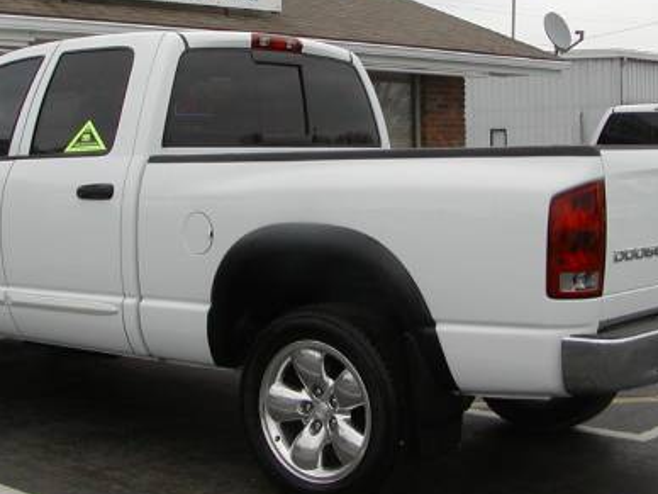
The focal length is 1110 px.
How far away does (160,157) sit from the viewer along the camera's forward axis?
508cm

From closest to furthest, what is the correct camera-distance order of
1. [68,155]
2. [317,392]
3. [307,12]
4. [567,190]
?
1. [567,190]
2. [317,392]
3. [68,155]
4. [307,12]

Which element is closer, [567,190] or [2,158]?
[567,190]

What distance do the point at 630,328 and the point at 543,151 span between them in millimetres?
736

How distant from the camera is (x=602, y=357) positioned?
12.9ft

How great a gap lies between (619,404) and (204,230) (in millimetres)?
3088

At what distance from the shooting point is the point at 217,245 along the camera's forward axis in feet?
15.5

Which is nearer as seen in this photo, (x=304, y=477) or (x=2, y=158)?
(x=304, y=477)

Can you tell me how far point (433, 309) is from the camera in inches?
165

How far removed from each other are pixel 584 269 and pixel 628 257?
26 cm

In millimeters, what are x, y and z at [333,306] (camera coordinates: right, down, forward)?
(16, 239, 4531)

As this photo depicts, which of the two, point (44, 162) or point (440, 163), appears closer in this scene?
point (440, 163)

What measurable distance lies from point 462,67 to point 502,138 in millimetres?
2128

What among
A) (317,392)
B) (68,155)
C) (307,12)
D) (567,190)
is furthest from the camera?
(307,12)

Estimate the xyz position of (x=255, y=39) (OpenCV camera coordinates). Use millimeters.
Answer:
(-376, -1059, 5650)

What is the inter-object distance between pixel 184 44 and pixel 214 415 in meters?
2.18

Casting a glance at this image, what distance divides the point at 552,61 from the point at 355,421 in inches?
396

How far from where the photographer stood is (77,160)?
5345 millimetres

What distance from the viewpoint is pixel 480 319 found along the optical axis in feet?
13.4

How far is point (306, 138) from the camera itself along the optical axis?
585 cm

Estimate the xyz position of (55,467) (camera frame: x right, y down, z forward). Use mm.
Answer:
(-1297, 1044, 5261)

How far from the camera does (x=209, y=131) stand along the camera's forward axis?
542 centimetres

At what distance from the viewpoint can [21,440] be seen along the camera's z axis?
575 centimetres
